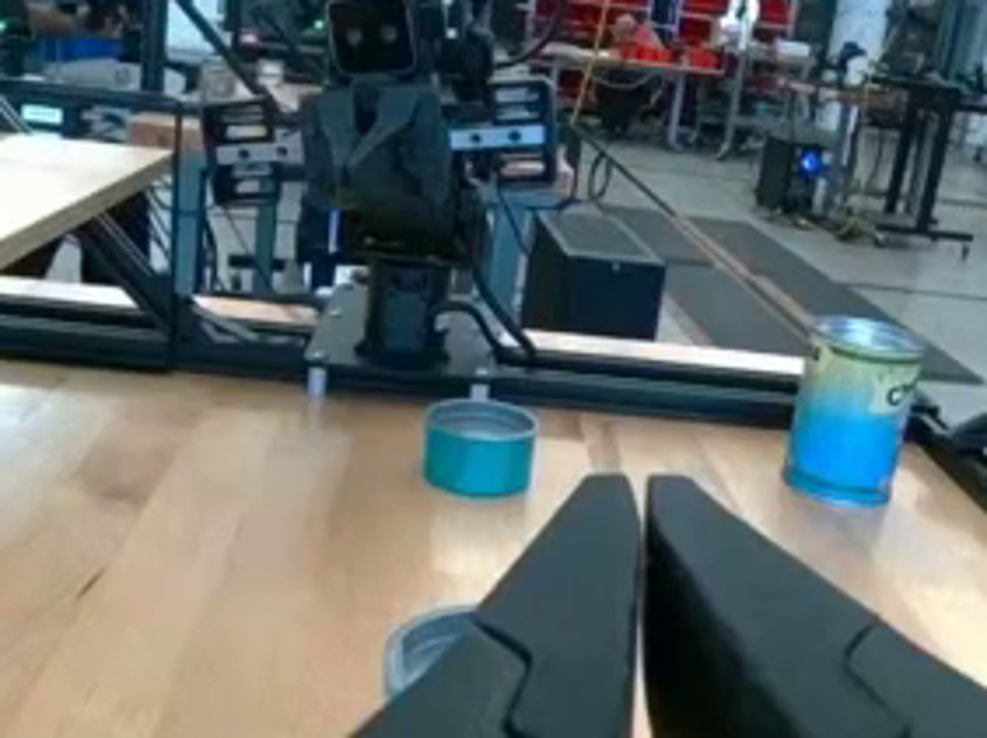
### The taller teal can located at (855, 414) is the target. Which way does the low teal can located at (481, 445) have to move in the image to reach it, right or left?
Right.

### Does the low teal can located at (481, 445) measure narrower than 120 millimeters?
Yes.

